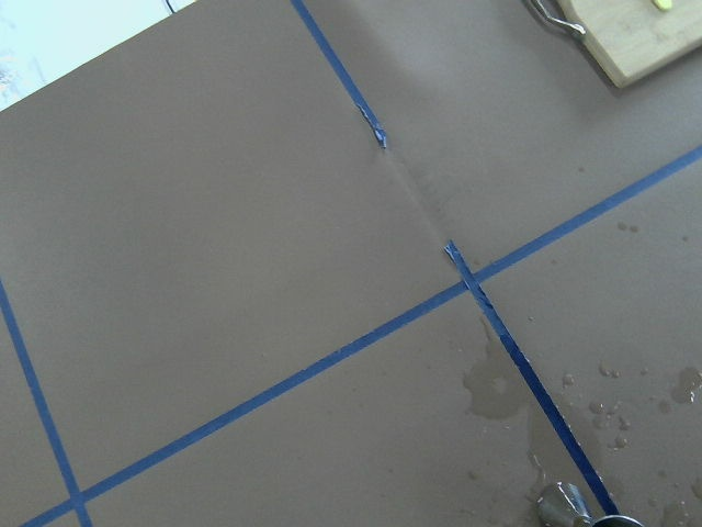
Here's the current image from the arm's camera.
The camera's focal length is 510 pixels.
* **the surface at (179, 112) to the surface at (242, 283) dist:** 0.193 m
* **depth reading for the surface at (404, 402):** 0.439 m
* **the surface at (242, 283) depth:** 0.476 m
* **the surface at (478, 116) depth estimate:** 0.484 m
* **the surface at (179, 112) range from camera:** 0.519 m
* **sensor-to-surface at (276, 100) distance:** 0.510 m
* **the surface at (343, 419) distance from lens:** 0.441 m
